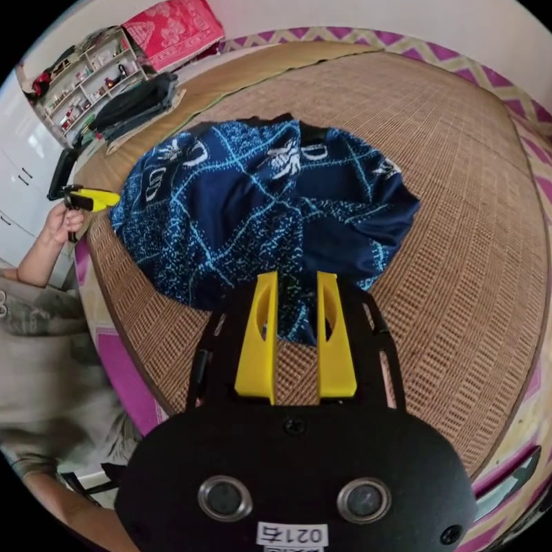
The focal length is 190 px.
Prompt: What's the depth of the woven mat at 464,214 in this frame?
Response: 17.8cm

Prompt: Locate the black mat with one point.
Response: No black mat in view, so I can't say.

